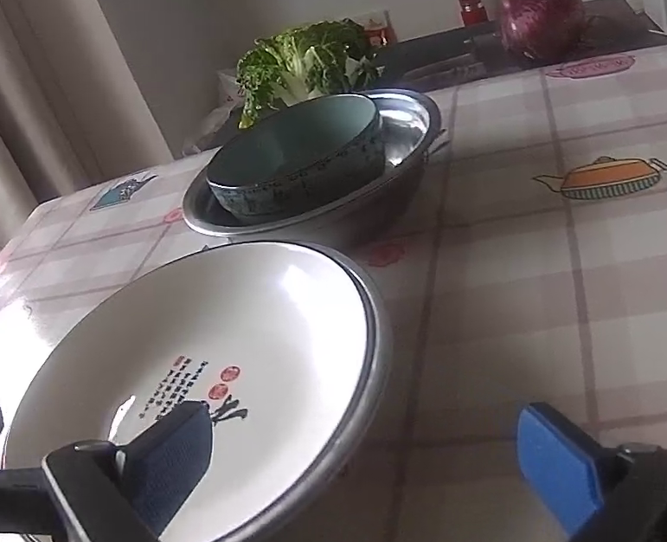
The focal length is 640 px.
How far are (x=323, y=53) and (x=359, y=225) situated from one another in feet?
1.253

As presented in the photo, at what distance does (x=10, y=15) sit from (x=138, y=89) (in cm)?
45.2

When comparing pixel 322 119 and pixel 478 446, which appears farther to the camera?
pixel 322 119

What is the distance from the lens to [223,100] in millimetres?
2072

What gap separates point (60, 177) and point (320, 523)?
1674mm

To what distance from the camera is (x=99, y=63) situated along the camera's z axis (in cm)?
171.3

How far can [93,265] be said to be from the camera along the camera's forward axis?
0.500 metres

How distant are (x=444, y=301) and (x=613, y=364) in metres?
0.096

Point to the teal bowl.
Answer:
[302, 159]

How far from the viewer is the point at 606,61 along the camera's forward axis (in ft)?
1.581

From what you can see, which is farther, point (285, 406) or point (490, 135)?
point (490, 135)

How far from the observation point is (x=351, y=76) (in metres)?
0.695

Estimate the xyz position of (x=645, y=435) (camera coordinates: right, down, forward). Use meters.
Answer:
(0.113, 0.060, 0.211)

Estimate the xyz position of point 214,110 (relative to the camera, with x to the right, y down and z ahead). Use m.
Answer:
(-0.386, -0.514, 2.012)

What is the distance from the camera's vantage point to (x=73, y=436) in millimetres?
301

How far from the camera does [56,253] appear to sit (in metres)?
0.551

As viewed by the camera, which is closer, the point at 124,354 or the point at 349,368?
the point at 349,368

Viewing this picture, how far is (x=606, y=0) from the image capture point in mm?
748
